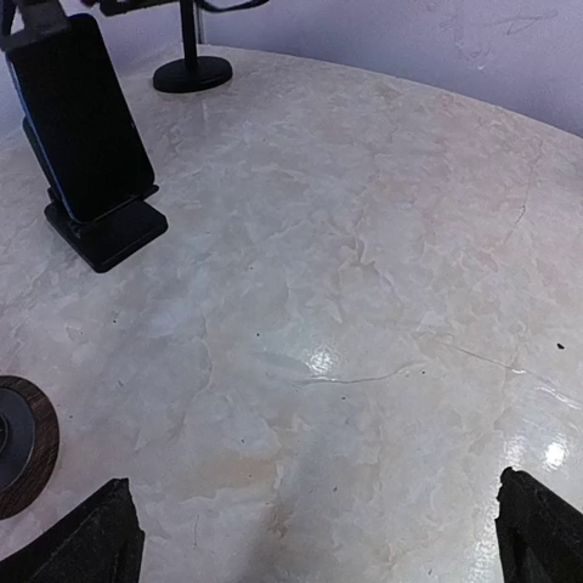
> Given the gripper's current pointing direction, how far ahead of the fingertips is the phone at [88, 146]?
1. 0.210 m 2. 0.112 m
1
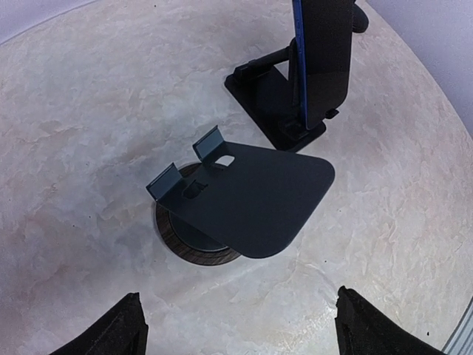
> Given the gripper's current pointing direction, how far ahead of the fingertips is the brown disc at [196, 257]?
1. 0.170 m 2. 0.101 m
2
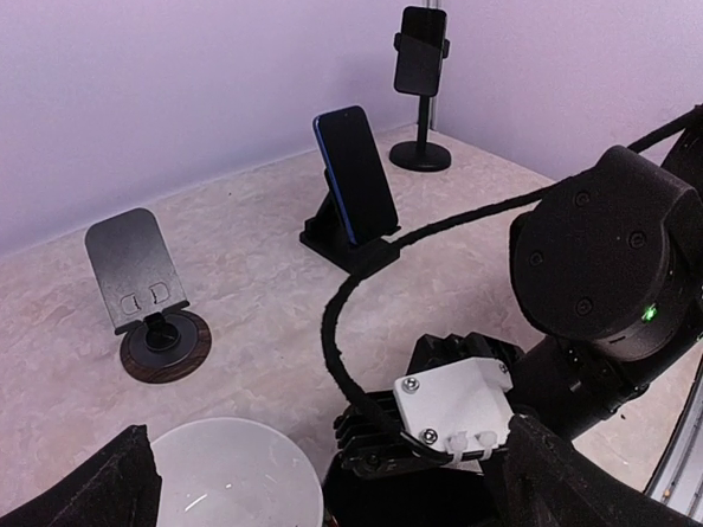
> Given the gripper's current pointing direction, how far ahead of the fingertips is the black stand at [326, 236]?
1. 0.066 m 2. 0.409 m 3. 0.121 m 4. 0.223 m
2
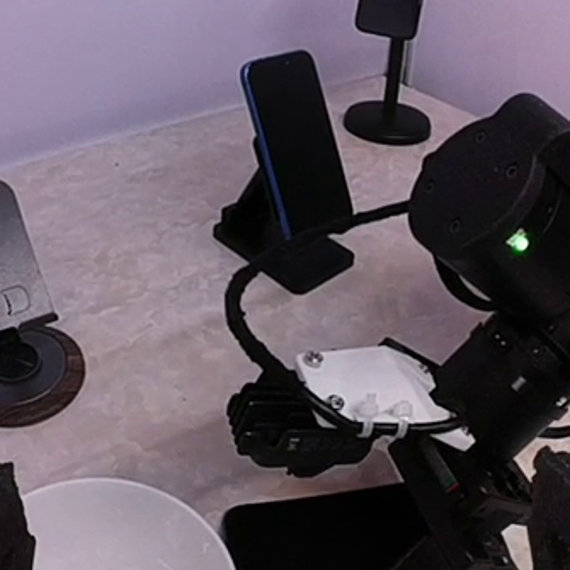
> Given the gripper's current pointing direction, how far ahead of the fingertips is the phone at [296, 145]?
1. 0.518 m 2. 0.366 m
2
